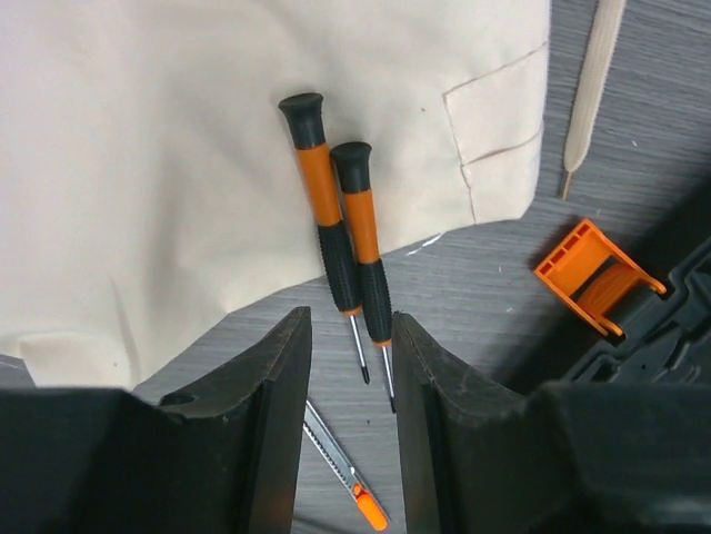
Question: Distance, pixel (227, 355) to the beige bag located at (144, 167), in centimetres?
Answer: 10 cm

Question: Which object, pixel (509, 203) or the beige bag located at (144, 167), has more distance to the camera?
Answer: pixel (509, 203)

Question: How far is pixel (429, 241) from me, looking through this camera, in centimetres?
Answer: 21 cm

Question: how far is pixel (429, 241) from pixel (509, 203) in real life
In centimetres, please.
Answer: 4 cm

Question: Pixel (402, 443): less than 4 cm from camera?
Answer: no

Question: How far is pixel (44, 217) located from pixel (246, 110), in centimetres?
Answer: 8 cm

